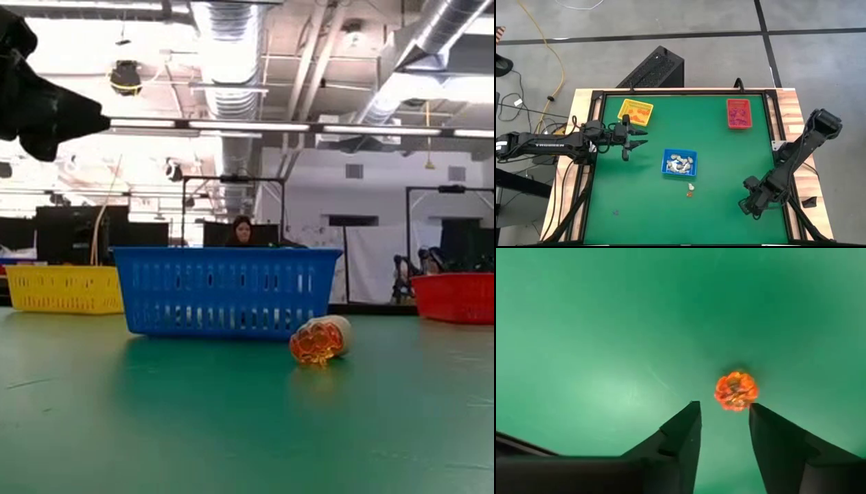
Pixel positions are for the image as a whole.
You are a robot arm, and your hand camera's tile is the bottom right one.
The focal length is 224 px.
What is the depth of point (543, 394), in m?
0.144
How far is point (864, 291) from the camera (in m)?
0.085
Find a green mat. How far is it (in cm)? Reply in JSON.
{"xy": [585, 330], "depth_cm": 11.2}
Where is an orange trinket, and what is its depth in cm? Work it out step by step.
Location: (735, 390)
Endpoints: (717, 401), (755, 382)
Apparent span = sqrt((755 - 717)**2 + (401 - 382)**2) = 42 px
Real span ~ 2.1 cm
Distance from the camera = focal length * real span / apparent span = 224 * 2.1 / 42 = 11.2 cm
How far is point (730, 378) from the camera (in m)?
0.108
